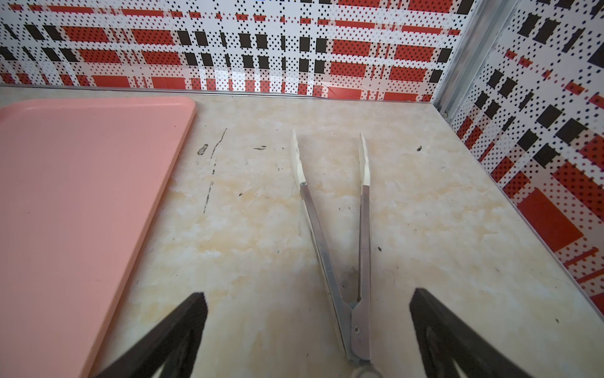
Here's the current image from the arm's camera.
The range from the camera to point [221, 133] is 306 mm.
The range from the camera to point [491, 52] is 343 mm.
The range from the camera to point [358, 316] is 148 mm.
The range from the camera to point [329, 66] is 406 mm.
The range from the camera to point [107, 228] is 198 mm.
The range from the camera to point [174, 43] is 387 mm.
